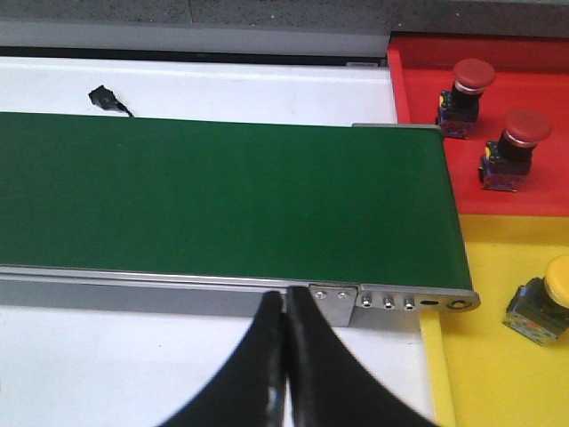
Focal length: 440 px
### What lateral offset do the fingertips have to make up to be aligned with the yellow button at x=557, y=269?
About 17.7 cm right, I think.

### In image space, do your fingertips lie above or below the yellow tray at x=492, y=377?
In the shot, the fingertips are above the yellow tray at x=492, y=377.

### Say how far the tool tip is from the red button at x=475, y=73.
Close to 37.4 cm.

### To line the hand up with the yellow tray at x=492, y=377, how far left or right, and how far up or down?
15.0 cm right and 16.2 cm down, then it's aligned.

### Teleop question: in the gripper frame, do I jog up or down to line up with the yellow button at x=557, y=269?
In the tool frame, pointing straight at the yellow button at x=557, y=269 requires the gripper to move down.

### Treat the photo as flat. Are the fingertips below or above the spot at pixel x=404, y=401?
In the photo, the fingertips are above the spot at pixel x=404, y=401.

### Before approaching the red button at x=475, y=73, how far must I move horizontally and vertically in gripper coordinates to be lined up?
The sideways and vertical offset from the gripper's axis to the red button at x=475, y=73 is 17.4 cm right and 4.0 cm up.

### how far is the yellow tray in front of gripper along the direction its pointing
Around 16.1 cm to go.

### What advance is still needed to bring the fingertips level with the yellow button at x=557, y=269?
Close to 16.0 cm.

